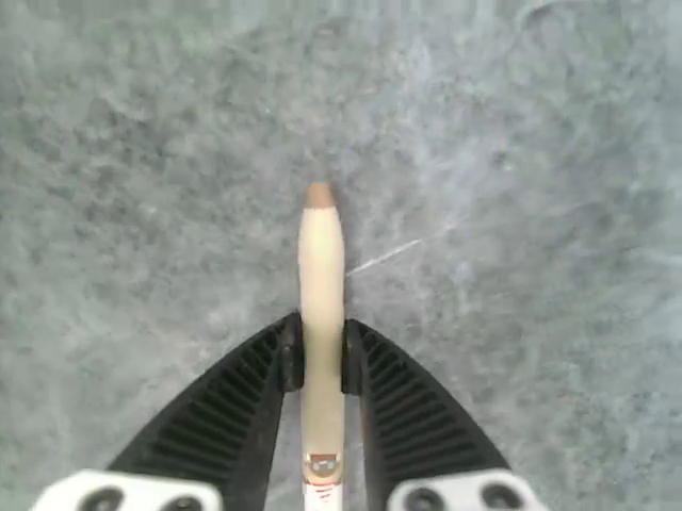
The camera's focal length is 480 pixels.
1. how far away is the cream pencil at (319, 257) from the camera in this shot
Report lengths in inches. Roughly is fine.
5in
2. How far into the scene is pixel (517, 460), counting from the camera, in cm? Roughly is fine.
16cm
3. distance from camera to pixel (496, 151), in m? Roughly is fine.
0.13m
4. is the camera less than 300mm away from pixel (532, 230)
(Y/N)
Y
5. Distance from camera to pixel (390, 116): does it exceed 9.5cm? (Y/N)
Y
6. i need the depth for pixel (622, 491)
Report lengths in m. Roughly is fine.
0.16m
